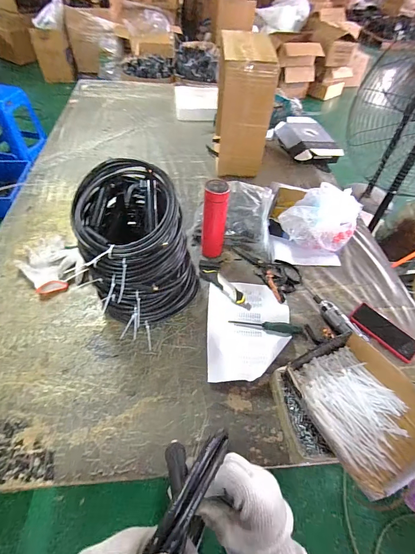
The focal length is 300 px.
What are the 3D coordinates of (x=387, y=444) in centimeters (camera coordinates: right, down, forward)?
(32.7, 30.5, 54.2)

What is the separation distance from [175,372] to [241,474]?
0.41 metres

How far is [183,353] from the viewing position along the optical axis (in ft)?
2.32

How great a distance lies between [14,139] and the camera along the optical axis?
2.25 meters

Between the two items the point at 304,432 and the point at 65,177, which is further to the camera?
the point at 65,177

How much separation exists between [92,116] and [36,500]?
5.409 feet

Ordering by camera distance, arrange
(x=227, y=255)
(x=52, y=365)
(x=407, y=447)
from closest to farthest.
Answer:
(x=407, y=447), (x=52, y=365), (x=227, y=255)

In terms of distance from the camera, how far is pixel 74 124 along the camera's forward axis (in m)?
1.38

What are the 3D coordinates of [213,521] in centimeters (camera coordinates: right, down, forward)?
(0.6, 23.5, 28.8)

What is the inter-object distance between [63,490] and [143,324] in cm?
86.7

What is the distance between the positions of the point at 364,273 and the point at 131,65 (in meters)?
2.39

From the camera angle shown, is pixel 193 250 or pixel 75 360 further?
pixel 193 250

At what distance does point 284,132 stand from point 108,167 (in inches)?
38.93

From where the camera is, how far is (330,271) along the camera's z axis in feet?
2.94

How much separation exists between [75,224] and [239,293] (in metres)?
0.43

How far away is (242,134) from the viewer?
1.03 m

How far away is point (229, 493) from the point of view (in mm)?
275

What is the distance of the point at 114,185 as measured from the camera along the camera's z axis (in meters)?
0.68

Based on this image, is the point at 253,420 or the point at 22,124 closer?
the point at 253,420

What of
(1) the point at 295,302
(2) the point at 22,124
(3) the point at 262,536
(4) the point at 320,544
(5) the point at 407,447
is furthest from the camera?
(2) the point at 22,124

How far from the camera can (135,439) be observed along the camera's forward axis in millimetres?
593

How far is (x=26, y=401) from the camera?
62.4 centimetres

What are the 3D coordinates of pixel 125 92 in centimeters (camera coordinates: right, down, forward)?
(-45.7, -102.0, 165.5)
